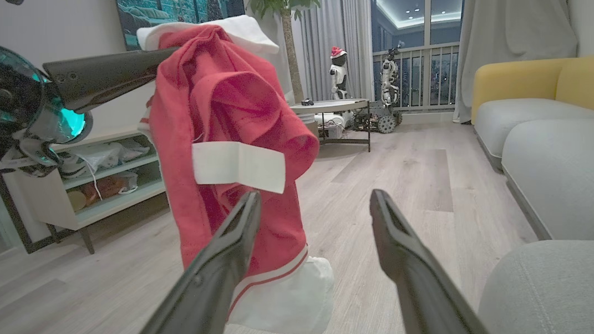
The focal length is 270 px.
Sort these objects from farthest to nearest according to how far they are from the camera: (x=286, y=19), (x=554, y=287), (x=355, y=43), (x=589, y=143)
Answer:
(x=355, y=43), (x=286, y=19), (x=589, y=143), (x=554, y=287)

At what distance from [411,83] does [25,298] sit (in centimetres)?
392.1

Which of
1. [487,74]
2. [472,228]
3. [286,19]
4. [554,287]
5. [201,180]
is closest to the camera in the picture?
[201,180]

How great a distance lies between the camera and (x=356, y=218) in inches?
51.85

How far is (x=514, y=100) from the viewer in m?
2.117

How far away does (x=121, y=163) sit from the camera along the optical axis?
152.6cm

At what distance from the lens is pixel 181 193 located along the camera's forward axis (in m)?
0.199

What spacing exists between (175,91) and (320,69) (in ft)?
12.032

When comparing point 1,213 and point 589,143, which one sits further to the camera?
point 1,213

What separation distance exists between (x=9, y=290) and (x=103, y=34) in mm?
1353

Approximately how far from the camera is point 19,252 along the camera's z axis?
4.731 feet

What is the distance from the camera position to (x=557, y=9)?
2436 mm

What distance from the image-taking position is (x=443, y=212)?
1265 mm

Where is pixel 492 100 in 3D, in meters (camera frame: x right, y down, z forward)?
(1.761, -0.598, 2.358)

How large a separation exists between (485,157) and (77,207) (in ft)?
8.180

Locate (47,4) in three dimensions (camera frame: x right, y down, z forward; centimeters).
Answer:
(-127.2, -82.9, 139.6)

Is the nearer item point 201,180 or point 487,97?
point 201,180

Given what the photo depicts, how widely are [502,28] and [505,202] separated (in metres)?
2.553

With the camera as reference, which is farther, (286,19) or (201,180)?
(286,19)

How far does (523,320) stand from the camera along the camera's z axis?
0.338m

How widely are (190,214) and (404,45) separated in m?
4.072

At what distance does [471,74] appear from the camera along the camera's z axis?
303.9cm

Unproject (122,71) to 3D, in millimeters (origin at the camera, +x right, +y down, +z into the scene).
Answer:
(-126, -69, 203)
